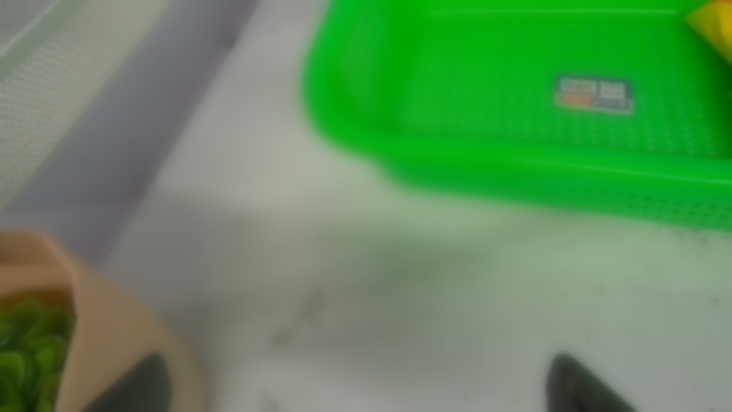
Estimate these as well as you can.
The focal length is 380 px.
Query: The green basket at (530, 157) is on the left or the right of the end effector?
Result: right
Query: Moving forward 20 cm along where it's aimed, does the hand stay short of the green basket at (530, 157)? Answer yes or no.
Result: No
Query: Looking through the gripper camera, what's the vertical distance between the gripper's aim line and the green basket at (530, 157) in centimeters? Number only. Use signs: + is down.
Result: -1.0
